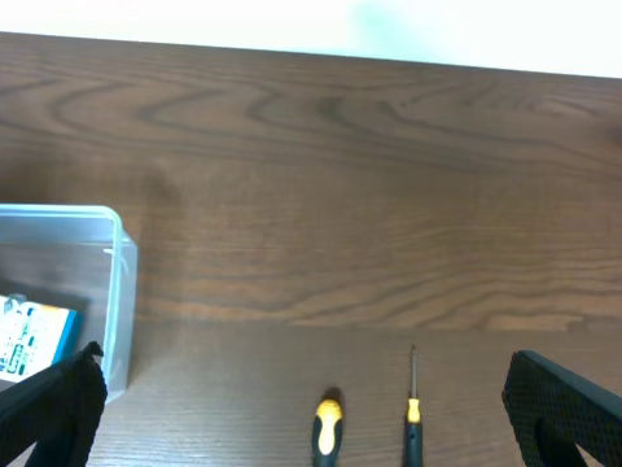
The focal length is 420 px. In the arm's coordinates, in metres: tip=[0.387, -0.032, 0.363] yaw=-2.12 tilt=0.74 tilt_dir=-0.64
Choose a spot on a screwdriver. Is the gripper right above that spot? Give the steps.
Screwdriver: pixel (415, 440)
Going straight down, the gripper lands at: (275, 369)
Gap right in the image ~ 0.143 m
Gap up in the image ~ -0.069 m
Image right, in the arm's axes = (cos(yaw), sin(yaw)) = (cos(-2.12), sin(-2.12)) = (-0.522, -0.853)
Image up, in the arm's axes = (-sin(yaw), cos(yaw)) = (0.853, -0.522)
Move = gap right * image right + gap up * image up = 0.143 * (-0.522, -0.853) + (-0.069) * (0.853, -0.522) = (-0.134, -0.086) m
New position = tip + move = (0.387, -0.032) + (-0.134, -0.086) = (0.253, -0.118) m
Length of the move = sqrt((-0.134)**2 + (-0.086)**2) = 0.159 m
Lined up (within 0.02 m)? 0.159 >= 0.02, so no
